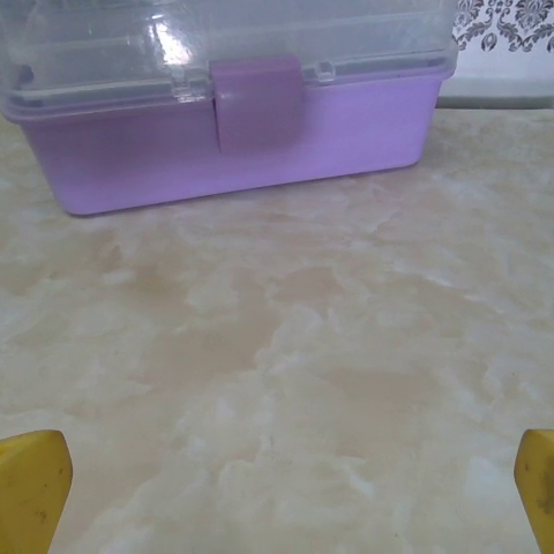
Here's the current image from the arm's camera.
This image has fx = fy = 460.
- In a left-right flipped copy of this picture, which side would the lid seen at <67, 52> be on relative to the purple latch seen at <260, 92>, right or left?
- right
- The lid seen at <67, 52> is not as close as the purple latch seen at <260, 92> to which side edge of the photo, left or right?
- right
